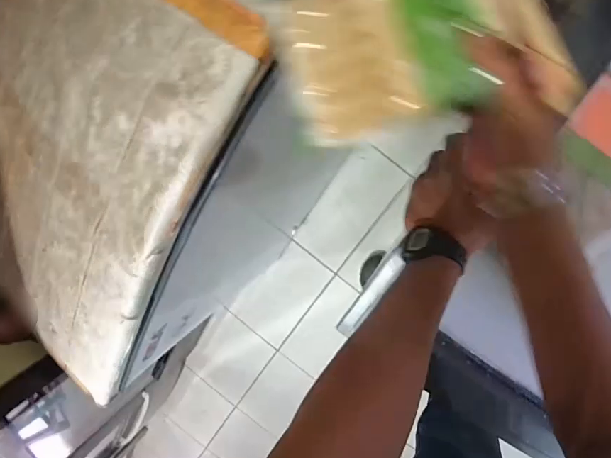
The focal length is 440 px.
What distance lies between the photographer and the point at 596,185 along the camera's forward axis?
757 millimetres

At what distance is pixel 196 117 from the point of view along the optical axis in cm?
46.1

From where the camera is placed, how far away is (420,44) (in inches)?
11.15

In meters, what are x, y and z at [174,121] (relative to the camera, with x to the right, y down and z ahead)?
(-0.152, -0.120, 0.472)

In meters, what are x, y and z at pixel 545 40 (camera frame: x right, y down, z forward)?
(0.159, -0.135, 0.249)

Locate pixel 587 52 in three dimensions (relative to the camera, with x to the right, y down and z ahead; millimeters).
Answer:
(306, -208, 388)

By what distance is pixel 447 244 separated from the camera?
1.392 feet

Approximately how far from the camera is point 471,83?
0.278m

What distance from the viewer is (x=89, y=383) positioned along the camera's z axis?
688 mm

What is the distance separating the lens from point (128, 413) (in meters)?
1.415

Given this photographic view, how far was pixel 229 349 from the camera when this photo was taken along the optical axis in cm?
157.4

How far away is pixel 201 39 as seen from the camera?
43.7 centimetres
